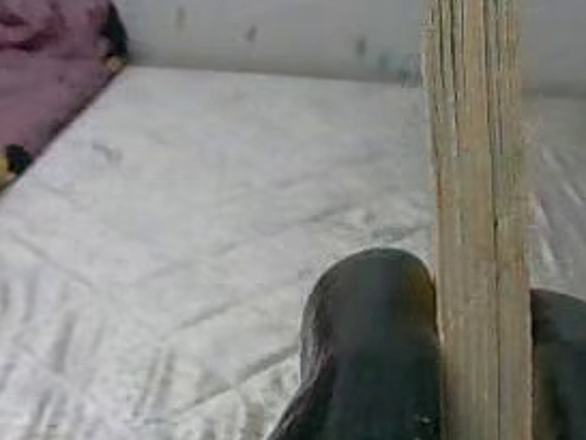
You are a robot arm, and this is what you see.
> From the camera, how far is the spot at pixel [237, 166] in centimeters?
It's roughly 115.2 cm from the lens.
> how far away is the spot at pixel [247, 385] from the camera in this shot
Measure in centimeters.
It's roughly 74.5 cm from the lens.
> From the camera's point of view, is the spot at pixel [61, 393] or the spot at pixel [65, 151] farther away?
the spot at pixel [65, 151]
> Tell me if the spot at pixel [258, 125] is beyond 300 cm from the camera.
No
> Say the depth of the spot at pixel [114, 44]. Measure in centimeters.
It's roughly 145.6 cm from the lens.
